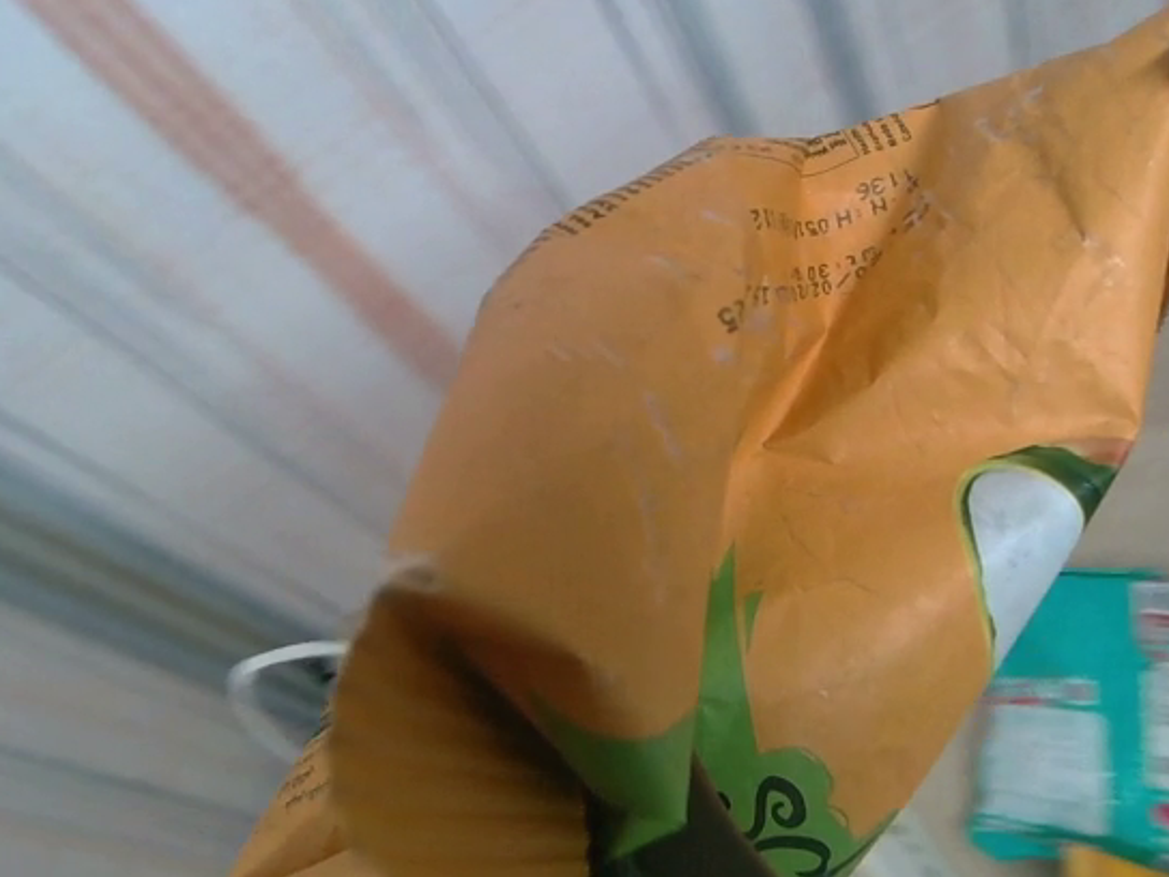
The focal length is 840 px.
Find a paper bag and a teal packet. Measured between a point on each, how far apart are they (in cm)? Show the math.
Paper bag: pixel (789, 422), depth ≈ 10.5 cm
Teal packet: pixel (1133, 744), depth ≈ 40.1 cm
Difference across the image ≈ 29.2 cm
Depth difference = 40.1 - 10.5 = 29.6 cm
Distance = √(difference across the image² + depth difference²) = √(29.2² + 29.6²) = 41.6 cm
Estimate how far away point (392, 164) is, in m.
0.514
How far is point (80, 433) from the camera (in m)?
0.556
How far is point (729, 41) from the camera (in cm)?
53.3
